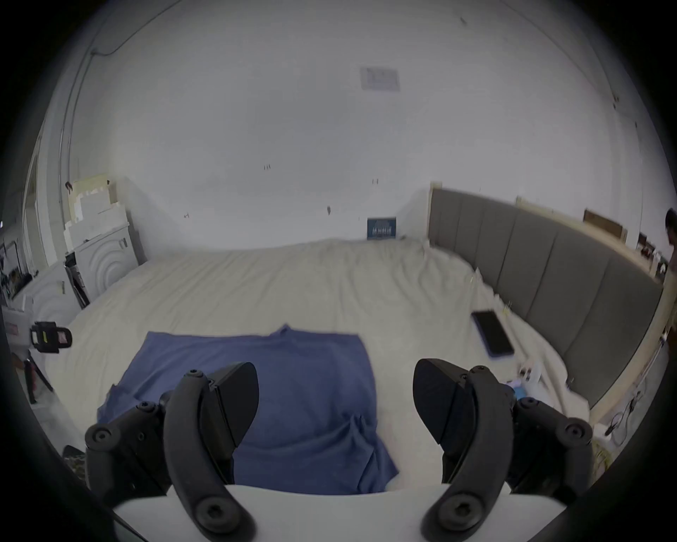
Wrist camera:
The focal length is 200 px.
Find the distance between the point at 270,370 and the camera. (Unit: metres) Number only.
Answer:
0.371
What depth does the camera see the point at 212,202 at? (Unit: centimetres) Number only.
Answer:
105.6
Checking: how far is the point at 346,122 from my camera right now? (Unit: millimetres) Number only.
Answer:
901
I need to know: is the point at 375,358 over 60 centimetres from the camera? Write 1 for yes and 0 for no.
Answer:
0
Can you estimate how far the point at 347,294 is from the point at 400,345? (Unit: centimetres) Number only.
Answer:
24.8
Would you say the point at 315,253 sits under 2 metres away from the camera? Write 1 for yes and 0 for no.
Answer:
1
